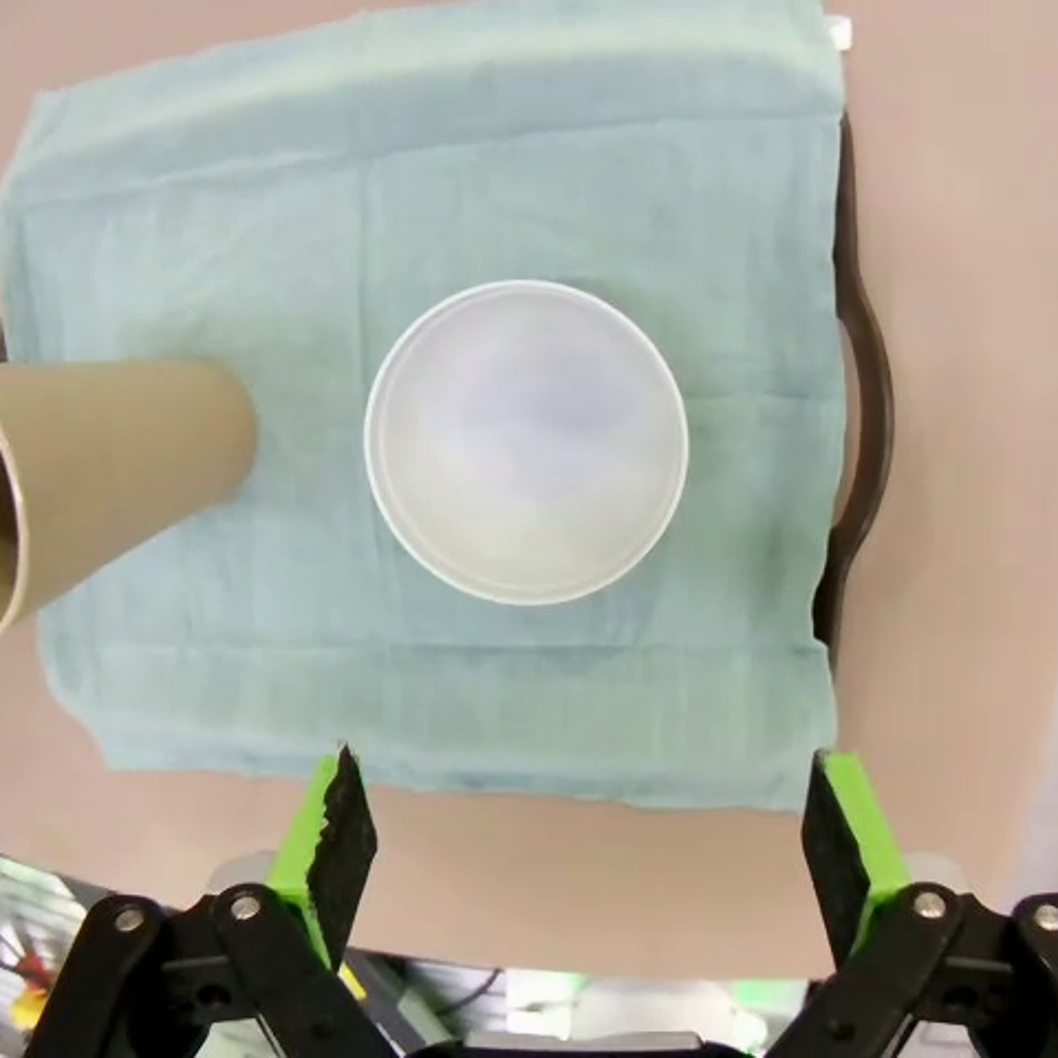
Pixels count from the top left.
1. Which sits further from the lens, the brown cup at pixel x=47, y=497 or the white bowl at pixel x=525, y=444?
The white bowl.
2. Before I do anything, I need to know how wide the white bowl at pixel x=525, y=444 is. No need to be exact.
0.11 metres.
